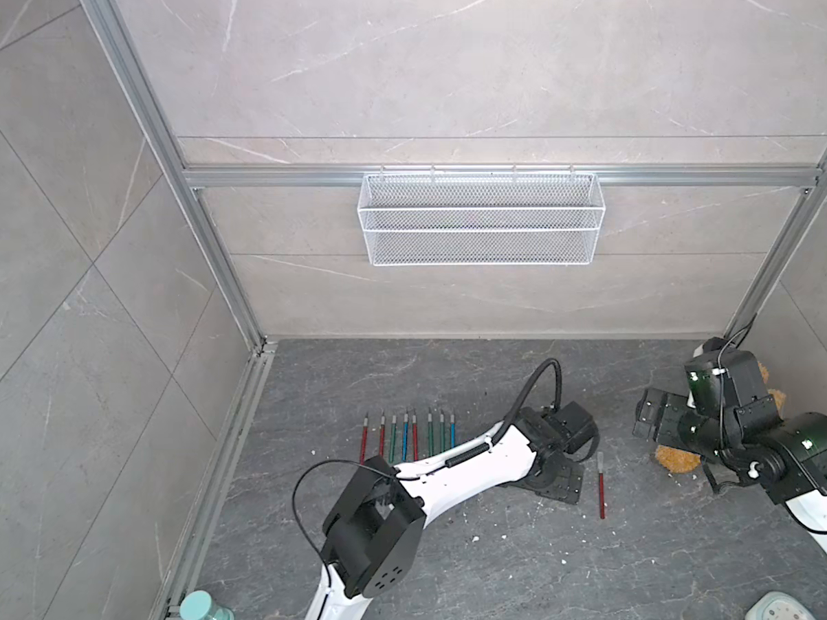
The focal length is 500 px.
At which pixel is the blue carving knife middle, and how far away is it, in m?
(406, 431), 1.059 m
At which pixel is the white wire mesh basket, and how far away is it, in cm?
(403, 224), 90.2 cm
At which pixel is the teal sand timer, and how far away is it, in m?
(199, 606), 0.748 m
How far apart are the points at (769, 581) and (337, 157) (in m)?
1.07
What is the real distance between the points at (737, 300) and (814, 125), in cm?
41.1
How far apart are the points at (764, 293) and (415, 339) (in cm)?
81.7
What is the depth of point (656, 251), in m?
1.09
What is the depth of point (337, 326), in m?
1.25
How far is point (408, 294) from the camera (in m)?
1.18
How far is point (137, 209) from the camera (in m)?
0.84
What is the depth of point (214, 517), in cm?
95.9
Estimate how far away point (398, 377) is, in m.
1.16
